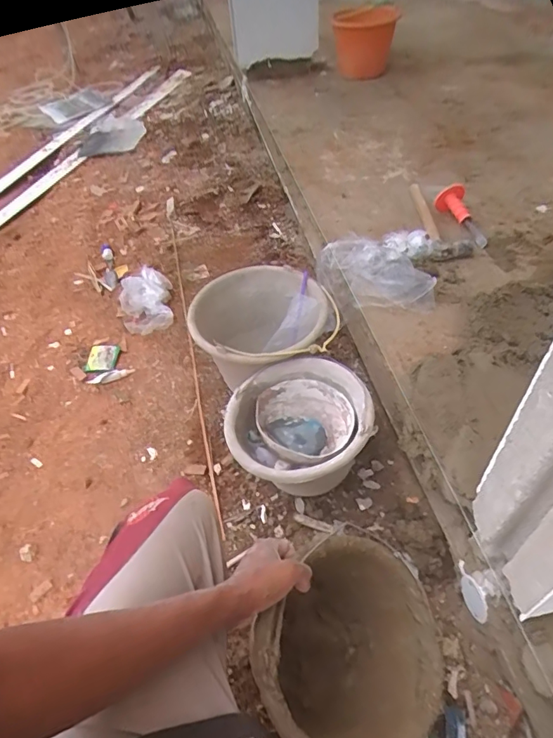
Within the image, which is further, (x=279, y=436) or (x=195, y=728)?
(x=279, y=436)

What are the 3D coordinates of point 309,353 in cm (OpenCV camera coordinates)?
(6.3, -3.0, 90.9)

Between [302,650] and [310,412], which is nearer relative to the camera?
[302,650]

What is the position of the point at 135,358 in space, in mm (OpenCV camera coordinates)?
(-361, -26, 1220)

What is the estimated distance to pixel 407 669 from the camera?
2.103ft

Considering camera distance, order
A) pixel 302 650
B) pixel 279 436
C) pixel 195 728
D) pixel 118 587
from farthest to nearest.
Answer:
pixel 279 436, pixel 302 650, pixel 118 587, pixel 195 728

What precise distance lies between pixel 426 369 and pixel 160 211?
1.20 metres

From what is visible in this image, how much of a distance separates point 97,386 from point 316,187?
812 millimetres

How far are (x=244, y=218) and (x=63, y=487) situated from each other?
3.326 feet

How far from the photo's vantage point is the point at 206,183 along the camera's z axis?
173.9cm

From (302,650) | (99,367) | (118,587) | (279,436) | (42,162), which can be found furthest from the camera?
(42,162)

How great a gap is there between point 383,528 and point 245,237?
1.02m

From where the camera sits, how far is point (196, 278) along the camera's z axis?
1.40 m

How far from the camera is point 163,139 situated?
6.683 feet

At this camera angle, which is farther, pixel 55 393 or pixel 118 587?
pixel 55 393

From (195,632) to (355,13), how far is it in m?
2.07

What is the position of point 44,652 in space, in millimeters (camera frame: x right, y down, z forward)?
(-179, 219, 370)

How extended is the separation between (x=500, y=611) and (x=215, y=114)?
231.0 cm

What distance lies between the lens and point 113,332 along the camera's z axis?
1288mm

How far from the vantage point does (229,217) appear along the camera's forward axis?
1.59 meters

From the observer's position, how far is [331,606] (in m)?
0.72

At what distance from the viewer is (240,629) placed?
776 mm

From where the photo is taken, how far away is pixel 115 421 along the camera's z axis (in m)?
1.10
